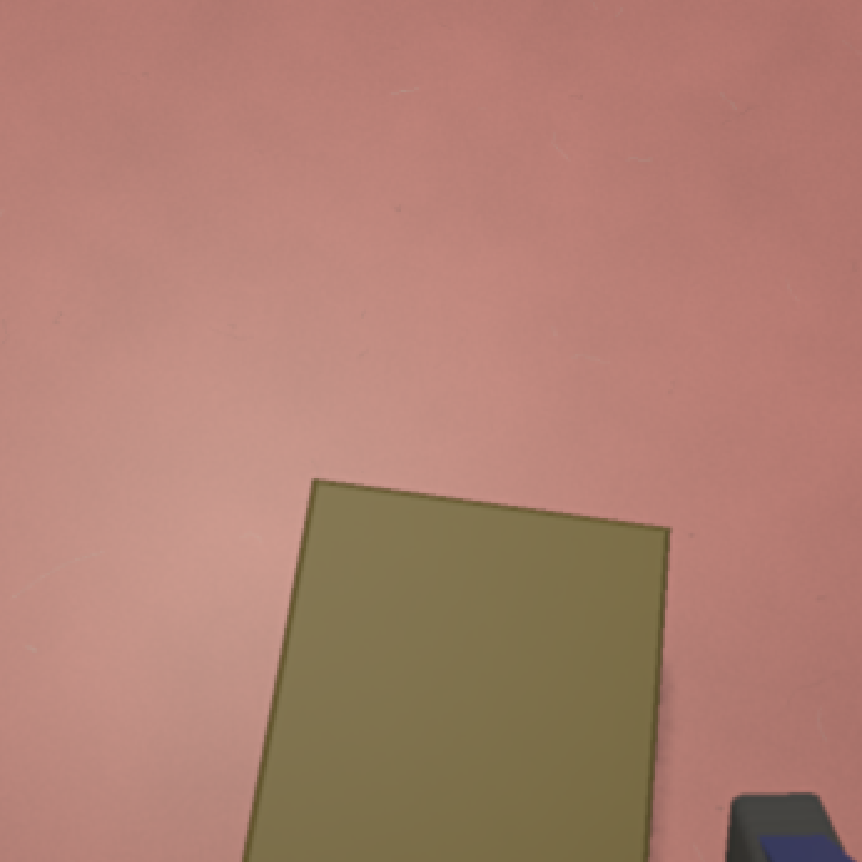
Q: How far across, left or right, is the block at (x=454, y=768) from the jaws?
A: right 0.5 inches
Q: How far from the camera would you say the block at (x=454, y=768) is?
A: 4.8 inches
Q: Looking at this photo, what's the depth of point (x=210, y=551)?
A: 6.8 inches
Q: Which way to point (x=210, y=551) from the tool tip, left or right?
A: left
